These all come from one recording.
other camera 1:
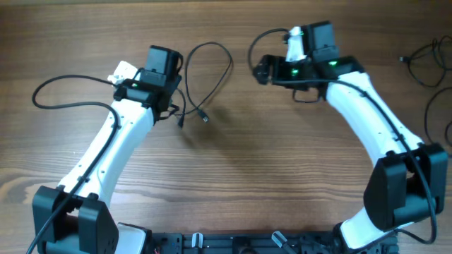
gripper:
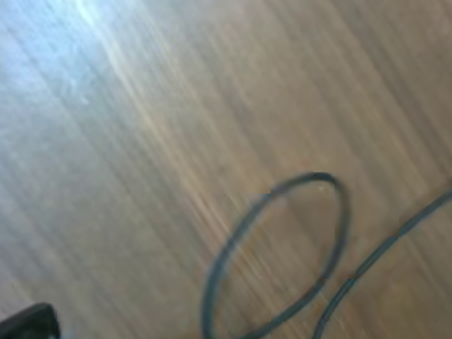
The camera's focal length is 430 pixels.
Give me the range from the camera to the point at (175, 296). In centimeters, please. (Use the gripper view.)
Maybe 23.0 cm.

